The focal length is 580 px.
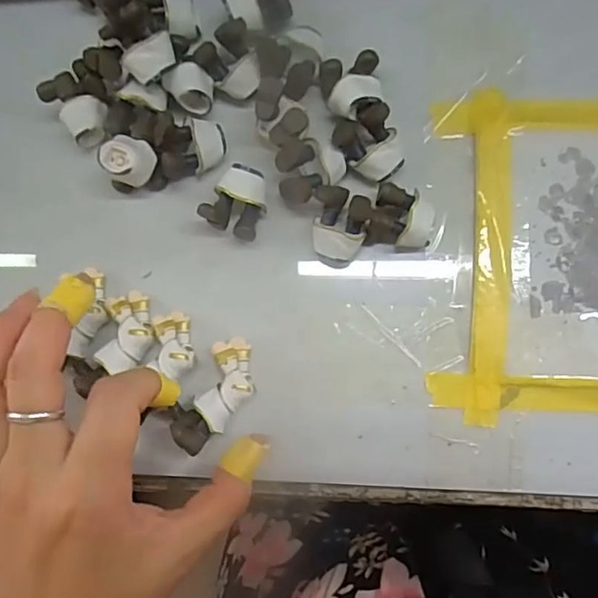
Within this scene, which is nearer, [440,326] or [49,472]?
[49,472]

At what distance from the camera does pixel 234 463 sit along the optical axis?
0.23 m

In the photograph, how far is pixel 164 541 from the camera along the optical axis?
0.690 ft

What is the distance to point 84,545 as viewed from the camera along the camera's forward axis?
192 millimetres

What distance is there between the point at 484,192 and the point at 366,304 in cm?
7.1

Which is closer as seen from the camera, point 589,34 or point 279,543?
point 589,34

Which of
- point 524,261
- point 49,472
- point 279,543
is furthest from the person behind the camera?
point 279,543

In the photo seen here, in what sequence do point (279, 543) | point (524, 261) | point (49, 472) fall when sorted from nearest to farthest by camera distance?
point (49, 472)
point (524, 261)
point (279, 543)

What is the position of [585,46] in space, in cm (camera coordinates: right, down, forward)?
(12.5, -10.9, 26.0)

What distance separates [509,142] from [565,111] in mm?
27

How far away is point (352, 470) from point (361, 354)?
5.2cm

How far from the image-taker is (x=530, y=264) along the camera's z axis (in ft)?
0.82

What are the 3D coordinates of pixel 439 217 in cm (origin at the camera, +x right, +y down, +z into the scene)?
(6.2, -3.5, 25.9)

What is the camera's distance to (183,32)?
26.8 cm

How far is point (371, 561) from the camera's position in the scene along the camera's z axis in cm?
33.2

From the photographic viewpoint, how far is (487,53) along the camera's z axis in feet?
0.87

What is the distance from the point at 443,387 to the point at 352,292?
0.06 metres

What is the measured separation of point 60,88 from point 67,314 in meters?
0.11

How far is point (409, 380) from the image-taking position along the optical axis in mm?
254

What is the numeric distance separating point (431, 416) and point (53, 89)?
0.22m

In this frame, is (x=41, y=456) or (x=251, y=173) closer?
(x=41, y=456)

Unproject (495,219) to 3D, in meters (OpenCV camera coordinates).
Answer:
(0.086, -0.034, 0.254)

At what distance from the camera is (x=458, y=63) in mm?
266
